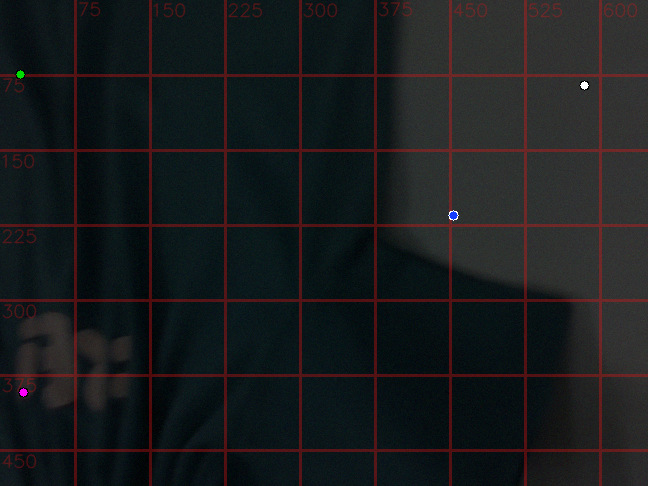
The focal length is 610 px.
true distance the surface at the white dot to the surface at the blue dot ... 6 cm
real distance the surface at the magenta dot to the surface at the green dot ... 22 cm
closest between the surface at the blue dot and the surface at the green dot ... The surface at the blue dot
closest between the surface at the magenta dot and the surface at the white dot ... The surface at the white dot
